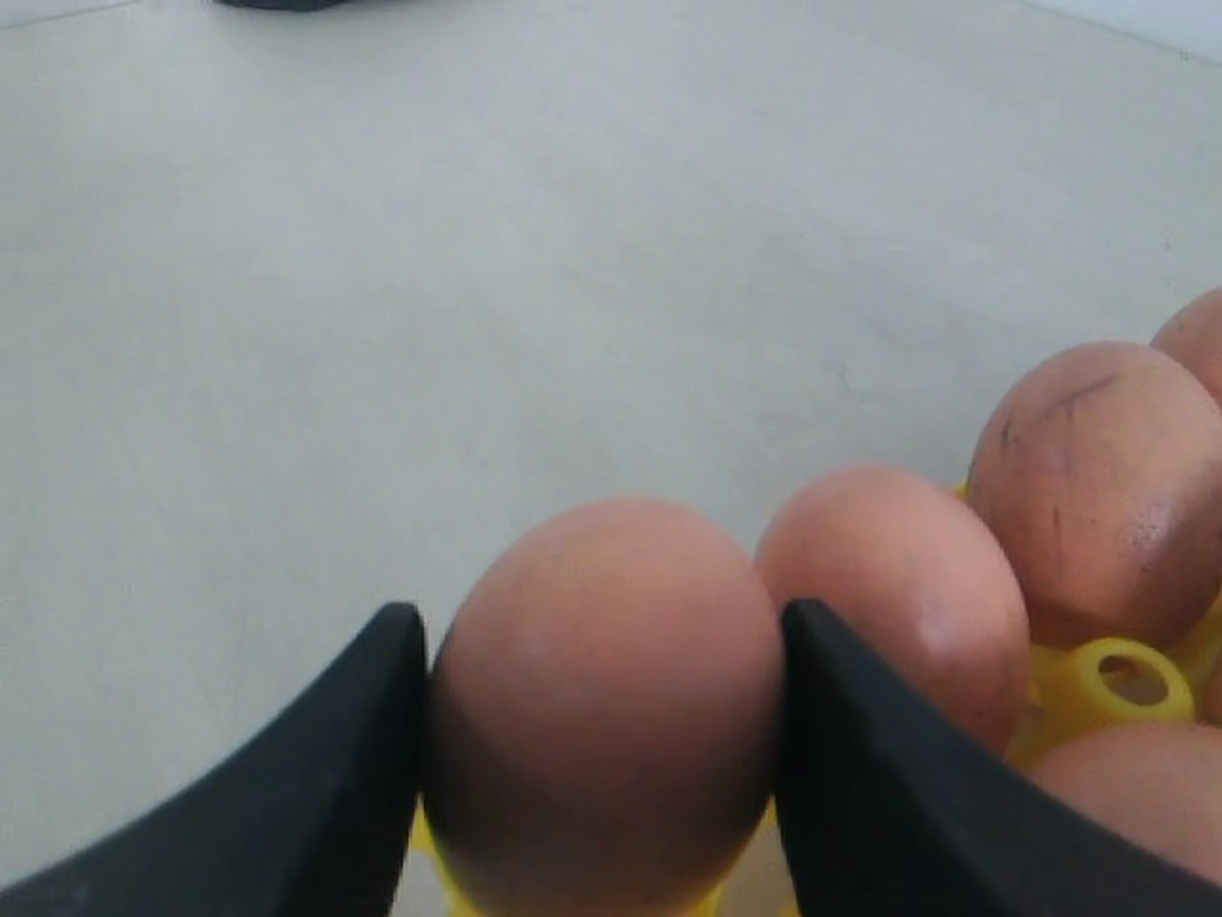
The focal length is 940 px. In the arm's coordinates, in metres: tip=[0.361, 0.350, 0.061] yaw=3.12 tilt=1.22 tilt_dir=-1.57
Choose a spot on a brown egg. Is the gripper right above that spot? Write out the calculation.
Brown egg: at (602, 726)
Spot straight below the gripper: (603, 669)
Error right in the picture ≈ 0.001 m
Error up in the picture ≈ -0.019 m
Picture right, in the arm's axes = (cos(yaw), sin(yaw)) = (cos(3.12), sin(3.12)) = (-1.000, 0.022)
Picture up, in the arm's axes = (-sin(yaw), cos(yaw)) = (-0.022, -1.000)
Move = error right · picture right + error up · picture up = 0.001 · (-1.000, 0.022) + (-0.019) · (-0.022, -1.000) = (-0.001, 0.019) m
New position = tip + move = (0.361, 0.350) + (-0.001, 0.019) = (0.360, 0.369) m
Distance to move = √((-0.001)² + 0.019²) = 0.019 m
Lined up (within 0.02 m)? 0.019 < 0.02, so yes
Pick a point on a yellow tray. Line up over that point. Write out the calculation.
Yellow tray: at (1127, 673)
Spot straight below the gripper: (603, 669)
Error right in the picture ≈ 0.079 m
Error up in the picture ≈ 0.014 m
Picture right, in the arm's axes = (cos(yaw), sin(yaw)) = (cos(3.12), sin(3.12)) = (-1.000, 0.022)
Picture up, in the arm's axes = (-sin(yaw), cos(yaw)) = (-0.022, -1.000)
Move = error right · picture right + error up · picture up = 0.079 · (-1.000, 0.022) + 0.014 · (-0.022, -1.000) = (-0.079, -0.012) m
New position = tip + move = (0.361, 0.350) + (-0.079, -0.012) = (0.282, 0.338) m
Distance to move = √((-0.079)² + (-0.012)²) = 0.080 m
Lined up to begin with (within 0.02 m)? 0.080 ≥ 0.02, so no
